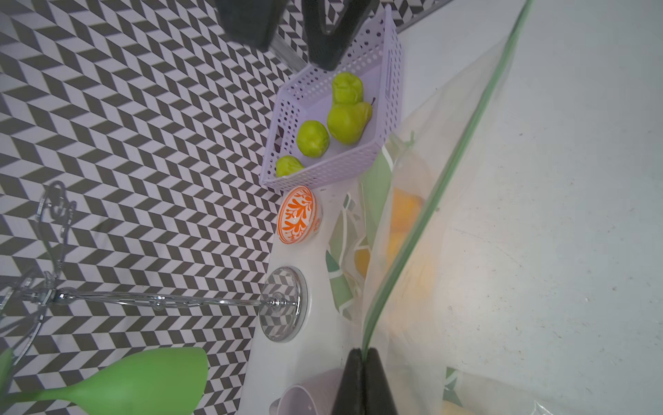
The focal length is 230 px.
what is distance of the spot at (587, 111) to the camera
25.5cm

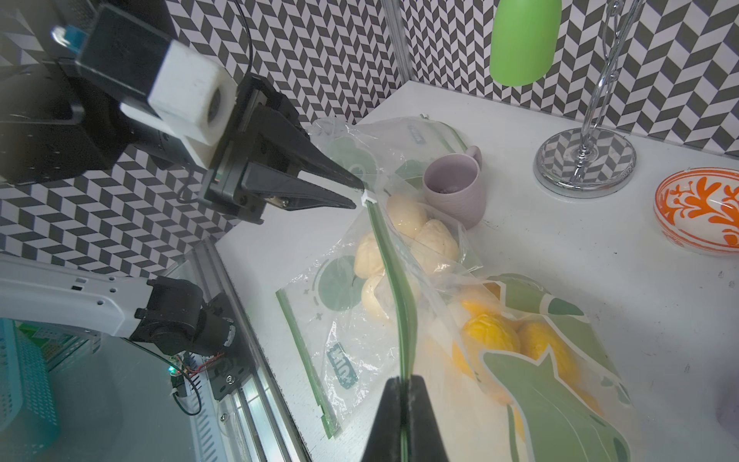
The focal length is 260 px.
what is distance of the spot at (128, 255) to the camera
57.7cm

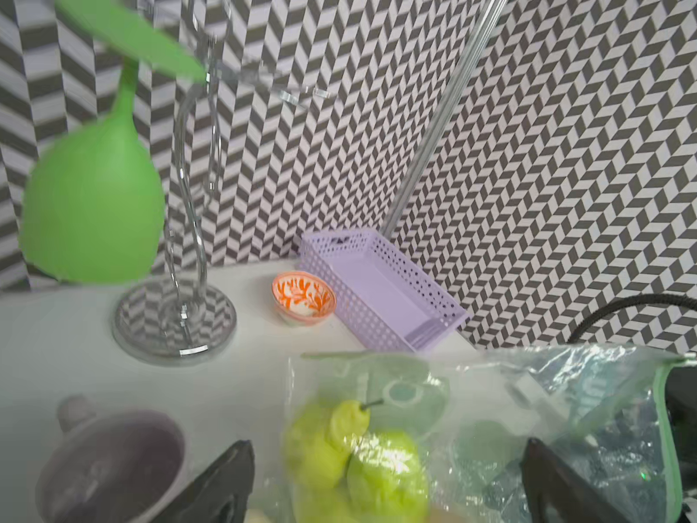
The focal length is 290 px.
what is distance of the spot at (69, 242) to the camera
22.2cm

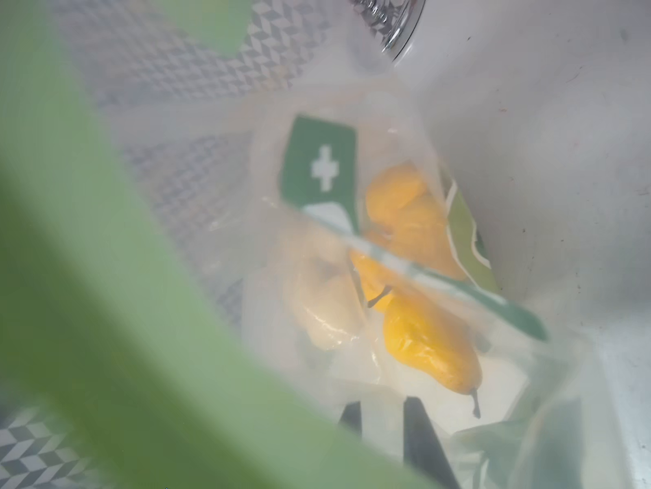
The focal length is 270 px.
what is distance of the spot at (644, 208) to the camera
14.9cm

